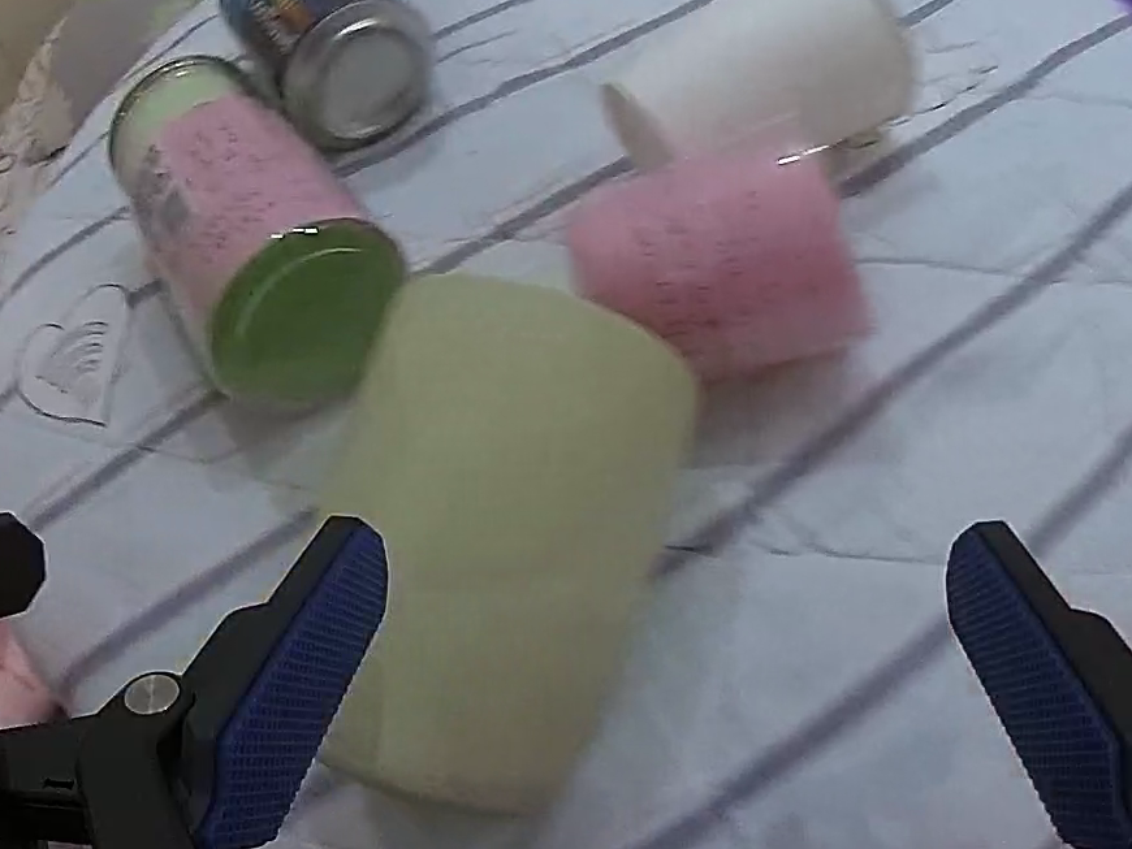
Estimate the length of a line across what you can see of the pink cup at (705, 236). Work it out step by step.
True size ≈ 5.7 cm
Edges: (686, 159), (741, 373)
Size in the image = √((741 - 686)² + (373 - 159)²) = 221 px
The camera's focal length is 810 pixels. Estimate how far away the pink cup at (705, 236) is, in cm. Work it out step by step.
Depth = focal length × true size / size in the image = 810 × 5.7 / 221 = 20.9 cm
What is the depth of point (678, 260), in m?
0.19
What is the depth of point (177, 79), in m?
0.24
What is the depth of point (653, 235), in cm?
19.5
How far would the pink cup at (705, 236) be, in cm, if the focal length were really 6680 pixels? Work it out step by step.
Depth = focal length × true size / size in the image = 6680 × 5.7 / 221 = 172.3 cm
